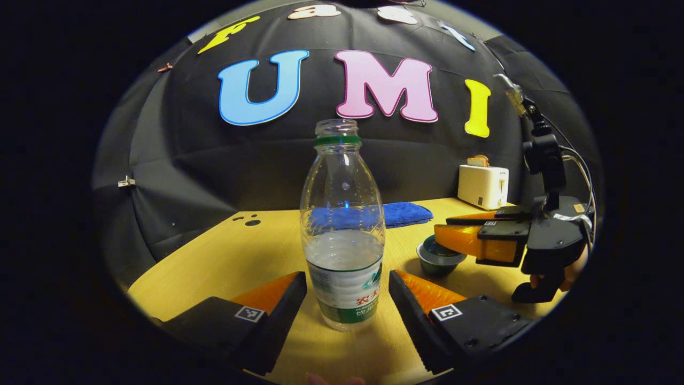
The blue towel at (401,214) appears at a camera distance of 0.45 m.
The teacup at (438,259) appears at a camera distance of 0.20 m.
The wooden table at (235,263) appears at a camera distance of 0.28 m.
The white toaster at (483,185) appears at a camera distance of 0.46 m.
